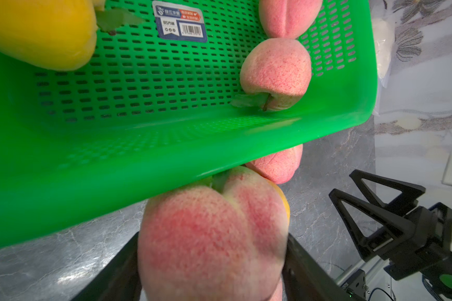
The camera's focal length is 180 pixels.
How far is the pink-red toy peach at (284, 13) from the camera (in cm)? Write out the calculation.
Real size ≈ 6.8 cm
Edge pixels: (259, 13), (318, 13)
Size in the image = 318 − 259 = 59 px
Depth = focal length × real size / size in the image = 180 × 6.8 / 59 = 20.7 cm
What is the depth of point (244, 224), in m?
0.075
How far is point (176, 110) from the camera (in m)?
0.177
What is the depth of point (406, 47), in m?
0.487
